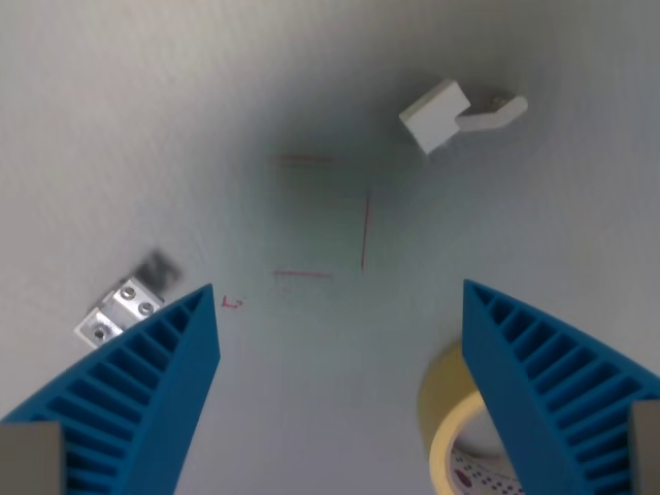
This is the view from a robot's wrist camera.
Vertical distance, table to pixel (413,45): 0.0 cm
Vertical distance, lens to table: 32.4 cm
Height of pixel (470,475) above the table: 2.0 cm
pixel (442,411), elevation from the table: 4.6 cm
